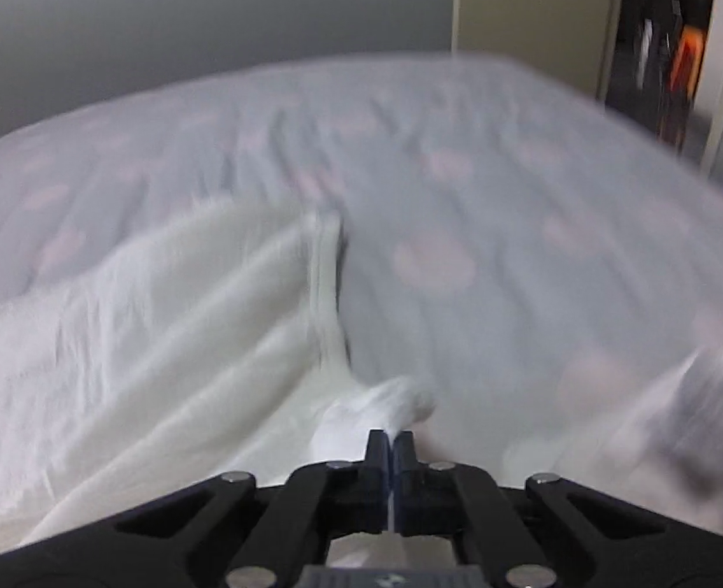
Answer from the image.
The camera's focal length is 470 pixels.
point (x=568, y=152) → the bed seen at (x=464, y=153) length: 6.3 inches.
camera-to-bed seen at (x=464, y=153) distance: 23.1 inches.
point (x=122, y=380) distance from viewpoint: 12.4 inches.
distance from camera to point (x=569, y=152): 23.9 inches.
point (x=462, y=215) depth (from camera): 18.4 inches.
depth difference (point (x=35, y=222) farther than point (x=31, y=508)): 11.2 inches.
